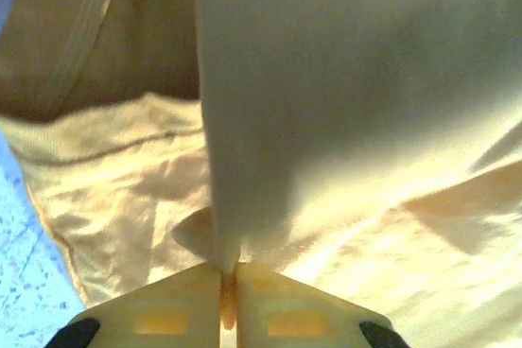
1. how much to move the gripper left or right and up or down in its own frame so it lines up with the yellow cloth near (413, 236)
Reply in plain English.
To line the gripper up with the yellow cloth near (413, 236) in its own frame, it should move 7.8 cm right and 3.1 cm down.
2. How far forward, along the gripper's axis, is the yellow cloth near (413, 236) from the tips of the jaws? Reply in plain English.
The gripper's remaining advance to be level with the yellow cloth near (413, 236) is 5.4 cm.
